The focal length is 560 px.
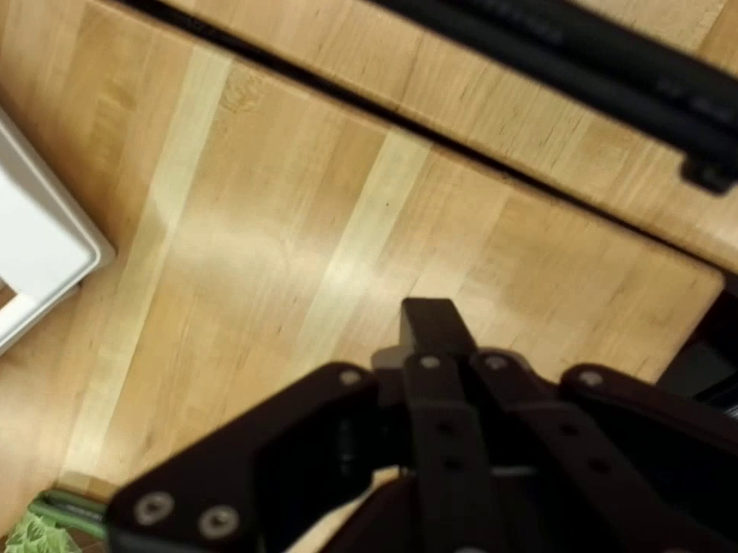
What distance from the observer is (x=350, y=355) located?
0.37 metres

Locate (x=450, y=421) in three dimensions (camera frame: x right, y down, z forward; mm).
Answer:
(14, 25, 99)

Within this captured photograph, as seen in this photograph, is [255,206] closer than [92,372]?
Yes

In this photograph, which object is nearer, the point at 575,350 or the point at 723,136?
the point at 723,136

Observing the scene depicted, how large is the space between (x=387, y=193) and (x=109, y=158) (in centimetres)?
19.1

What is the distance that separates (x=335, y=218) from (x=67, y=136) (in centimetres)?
19.5

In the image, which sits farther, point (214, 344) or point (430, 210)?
point (214, 344)

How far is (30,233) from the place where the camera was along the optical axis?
32.9 centimetres

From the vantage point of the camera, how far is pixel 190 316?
1.271ft

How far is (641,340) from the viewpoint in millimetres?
341

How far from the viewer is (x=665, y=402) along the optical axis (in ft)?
0.38

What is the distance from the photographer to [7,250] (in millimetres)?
334

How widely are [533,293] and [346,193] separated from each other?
0.13 meters

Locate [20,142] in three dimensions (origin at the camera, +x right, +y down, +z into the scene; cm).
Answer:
(-22.1, -8.5, 34.2)

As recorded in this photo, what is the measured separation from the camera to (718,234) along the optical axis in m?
0.32

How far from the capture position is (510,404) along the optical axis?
11.1cm

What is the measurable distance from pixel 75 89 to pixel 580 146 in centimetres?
31.8
